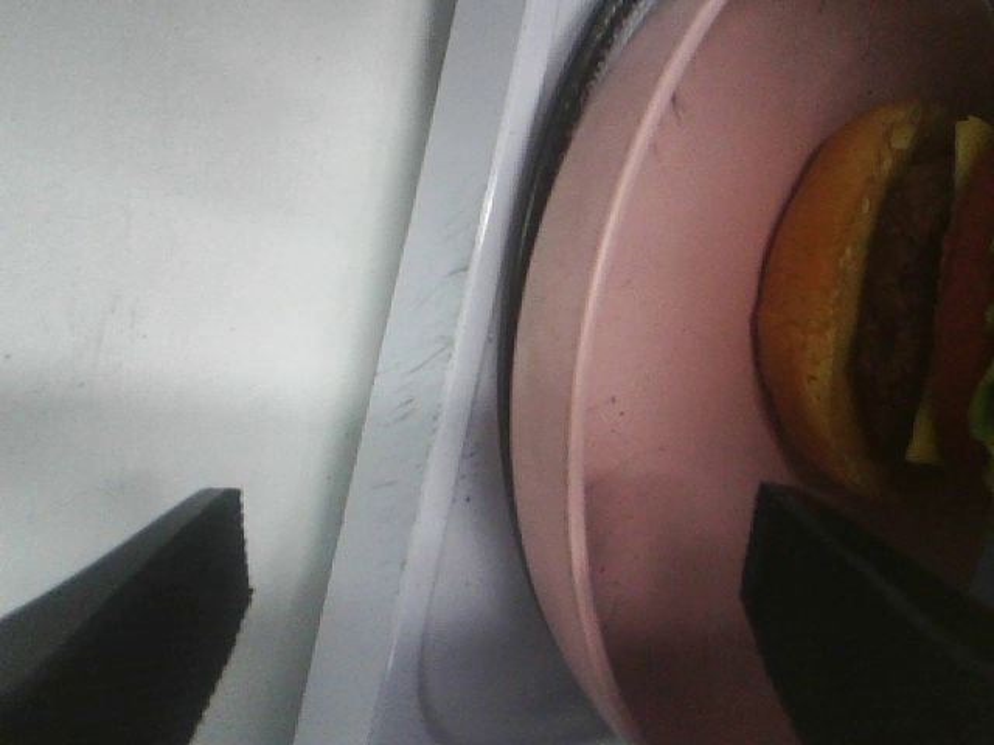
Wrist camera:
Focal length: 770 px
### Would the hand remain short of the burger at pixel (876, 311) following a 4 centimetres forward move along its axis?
yes

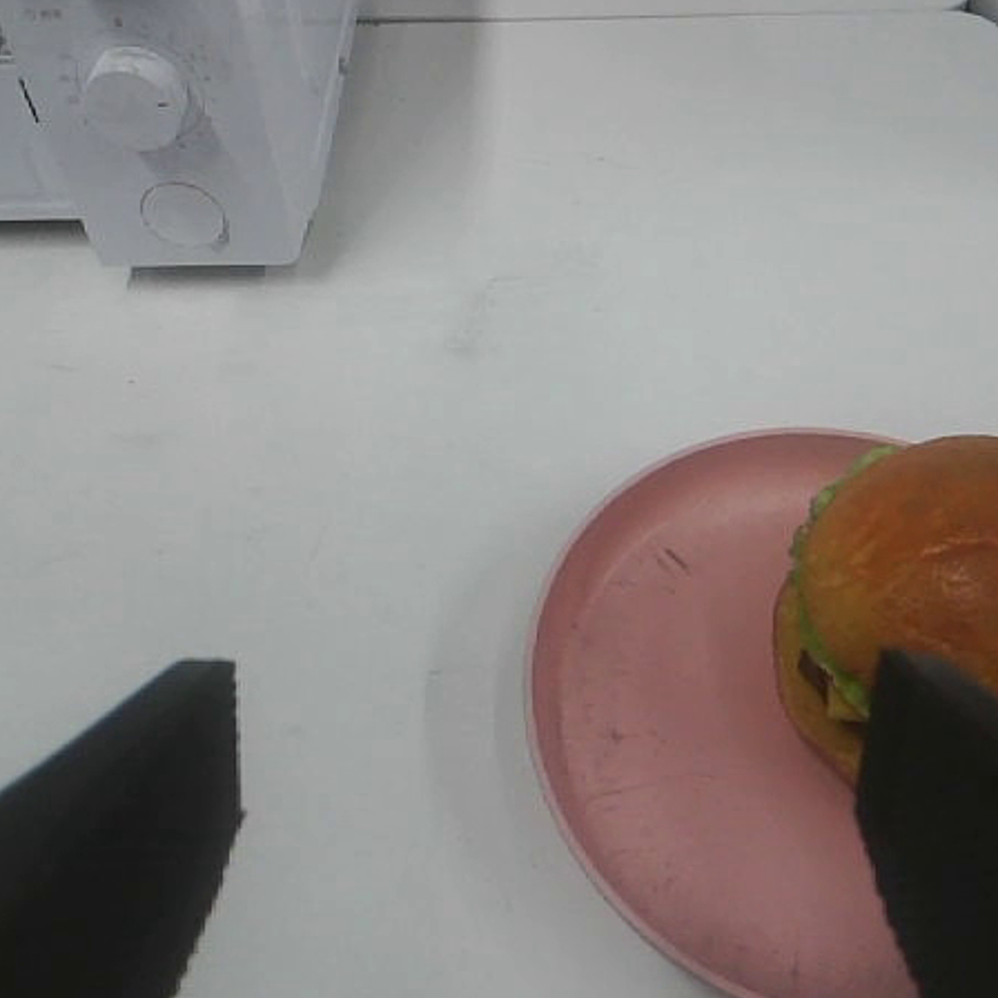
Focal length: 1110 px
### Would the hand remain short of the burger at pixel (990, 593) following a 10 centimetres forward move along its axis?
yes

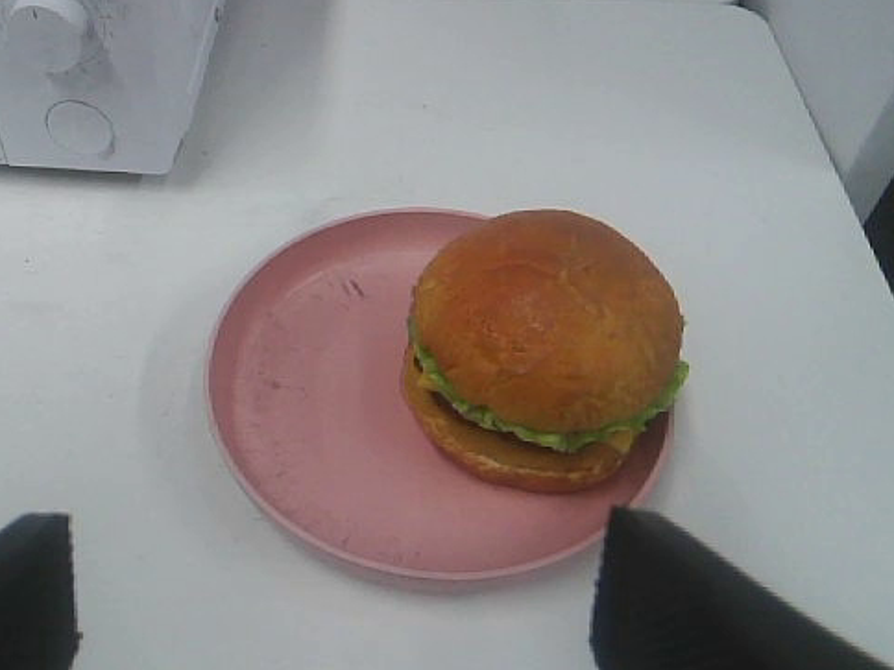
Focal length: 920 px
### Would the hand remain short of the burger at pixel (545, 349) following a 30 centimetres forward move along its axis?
no

